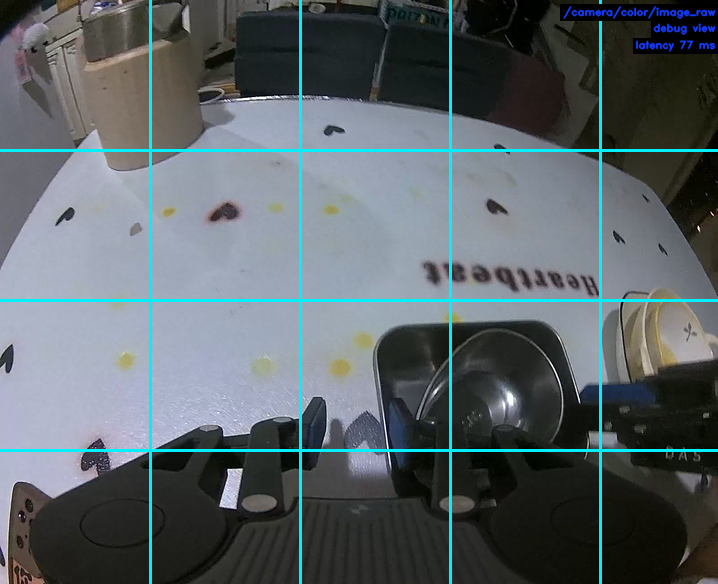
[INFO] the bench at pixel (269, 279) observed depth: 9.8 inches
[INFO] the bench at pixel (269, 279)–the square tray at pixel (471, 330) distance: 6.0 inches
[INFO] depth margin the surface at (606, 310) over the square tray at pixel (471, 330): 4.0 inches
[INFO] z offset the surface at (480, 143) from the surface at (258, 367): 7.8 inches
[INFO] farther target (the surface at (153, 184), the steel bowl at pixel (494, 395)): the surface at (153, 184)
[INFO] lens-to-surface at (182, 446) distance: 3.1 inches
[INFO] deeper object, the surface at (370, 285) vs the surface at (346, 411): the surface at (370, 285)
